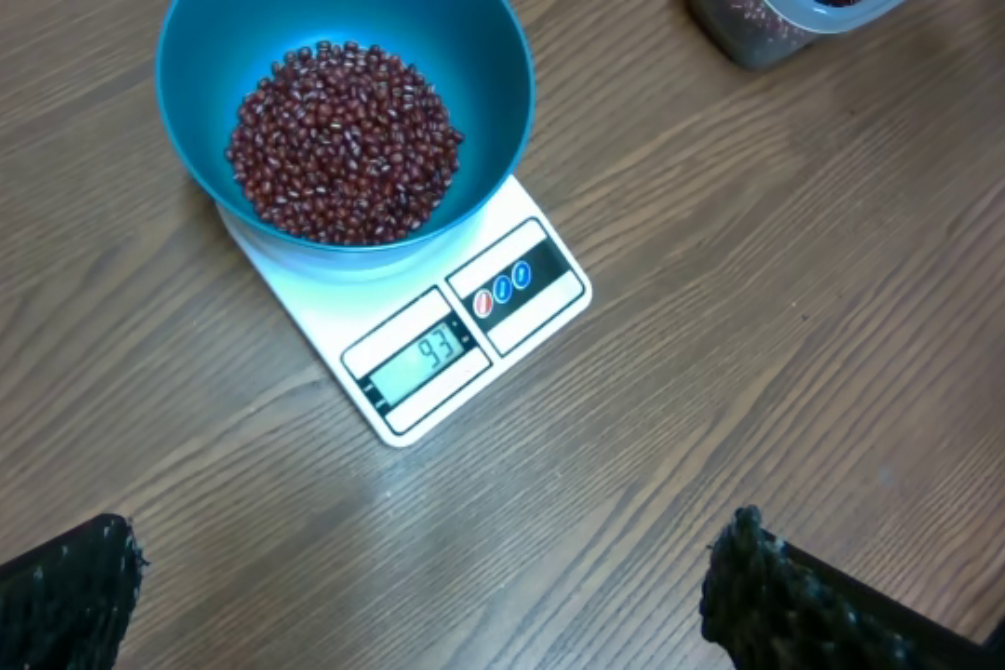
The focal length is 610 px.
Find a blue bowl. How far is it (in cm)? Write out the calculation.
Position in the image: (227, 36)
Endpoints: (168, 126), (531, 126)
Span in the image = 531 - 168 = 363 px
Actual span ~ 15.7 cm
Distance from the camera = focal length * actual span / span in the image = 610 * 15.7 / 363 = 26.4 cm
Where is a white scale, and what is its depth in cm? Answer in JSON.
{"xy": [421, 322], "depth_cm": 33.0}
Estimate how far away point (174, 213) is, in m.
0.34
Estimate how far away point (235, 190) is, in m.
0.30
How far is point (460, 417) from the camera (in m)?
0.34
